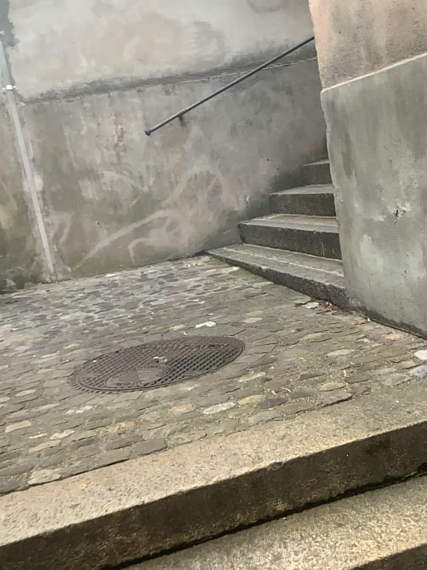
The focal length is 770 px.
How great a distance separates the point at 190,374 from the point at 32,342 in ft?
4.40

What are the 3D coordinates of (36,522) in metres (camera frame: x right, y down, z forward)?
(-0.44, 0.59, 1.92)

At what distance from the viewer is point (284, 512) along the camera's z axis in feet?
6.67

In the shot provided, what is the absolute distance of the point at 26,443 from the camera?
2.47 m

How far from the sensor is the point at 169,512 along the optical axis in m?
1.95

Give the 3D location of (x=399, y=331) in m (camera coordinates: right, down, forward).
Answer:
(0.74, 0.19, 3.00)

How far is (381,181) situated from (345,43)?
539mm

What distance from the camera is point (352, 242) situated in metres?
3.29

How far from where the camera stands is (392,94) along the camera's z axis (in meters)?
2.72

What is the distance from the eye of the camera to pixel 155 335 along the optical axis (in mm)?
3624

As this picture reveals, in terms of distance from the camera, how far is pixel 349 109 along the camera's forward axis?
303 cm

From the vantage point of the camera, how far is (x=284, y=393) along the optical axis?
2520 millimetres

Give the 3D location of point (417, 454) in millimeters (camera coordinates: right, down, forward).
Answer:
(576, 478, 2123)

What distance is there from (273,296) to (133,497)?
2158 mm

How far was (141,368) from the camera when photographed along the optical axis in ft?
10.2
